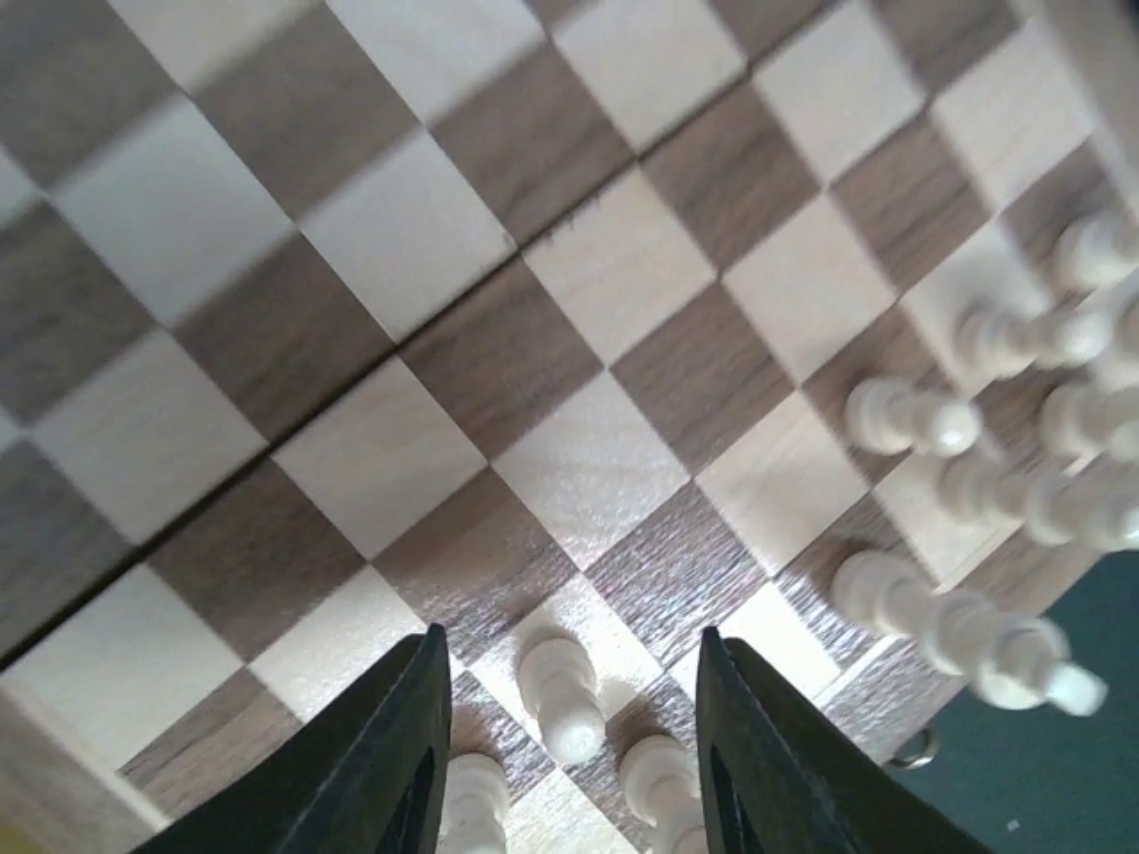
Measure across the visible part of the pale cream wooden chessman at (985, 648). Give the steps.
Real size ≈ 5.4 cm
Edge pixels: (833, 585), (1104, 698)
Apparent size = √((1104 - 833)² + (698 - 585)²) = 294 px
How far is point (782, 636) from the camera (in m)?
0.155
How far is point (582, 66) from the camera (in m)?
0.137
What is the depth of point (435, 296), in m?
0.135
